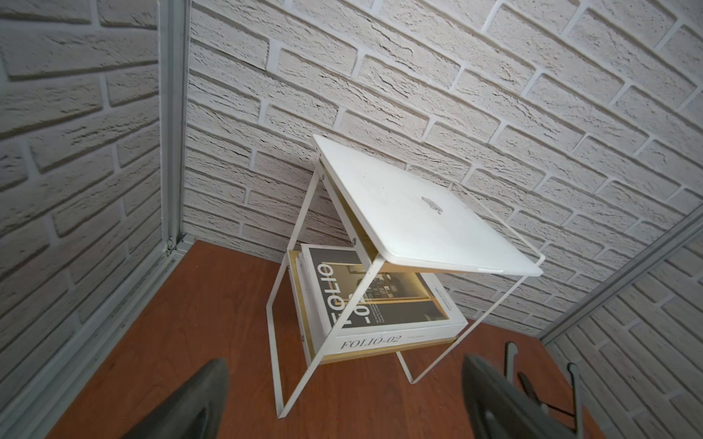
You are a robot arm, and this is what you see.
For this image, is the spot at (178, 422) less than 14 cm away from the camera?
Yes.

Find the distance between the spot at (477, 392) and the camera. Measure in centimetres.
8.3 cm.

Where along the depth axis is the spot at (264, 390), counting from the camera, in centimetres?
41.9 cm.

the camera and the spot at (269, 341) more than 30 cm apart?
Yes.

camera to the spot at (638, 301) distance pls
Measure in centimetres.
69.1 cm.

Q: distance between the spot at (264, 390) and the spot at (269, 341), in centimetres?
8.3 cm.

